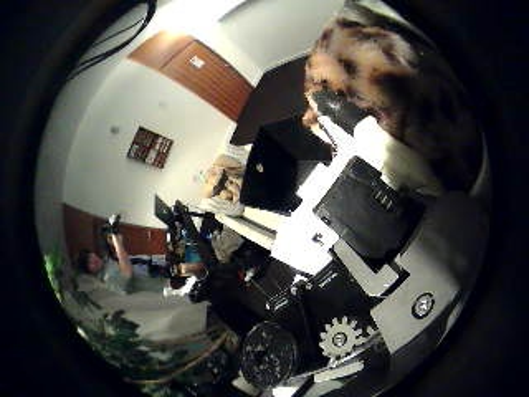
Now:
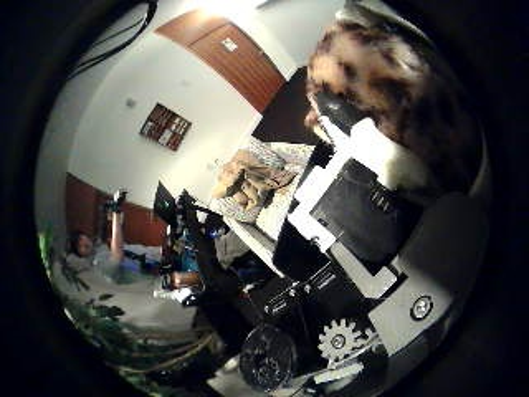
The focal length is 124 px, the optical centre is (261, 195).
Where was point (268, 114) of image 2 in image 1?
[242, 122]
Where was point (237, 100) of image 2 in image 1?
[211, 113]
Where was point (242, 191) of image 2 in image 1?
[226, 188]
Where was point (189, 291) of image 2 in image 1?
[195, 279]
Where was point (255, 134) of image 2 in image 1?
[232, 142]
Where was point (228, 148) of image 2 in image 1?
[209, 159]
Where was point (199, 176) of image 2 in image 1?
[187, 189]
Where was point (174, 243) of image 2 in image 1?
[175, 248]
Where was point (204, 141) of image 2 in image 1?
[187, 155]
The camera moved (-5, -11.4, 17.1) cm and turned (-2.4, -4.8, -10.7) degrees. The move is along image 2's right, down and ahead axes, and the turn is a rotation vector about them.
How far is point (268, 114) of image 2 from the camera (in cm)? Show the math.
In image 1: (242, 122)
Lens distortion: too large to triangulate
Depth ≈ 230.3 cm
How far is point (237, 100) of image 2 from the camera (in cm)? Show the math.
In image 1: (211, 113)
Lens distortion: too large to triangulate
Depth ≈ 198.3 cm
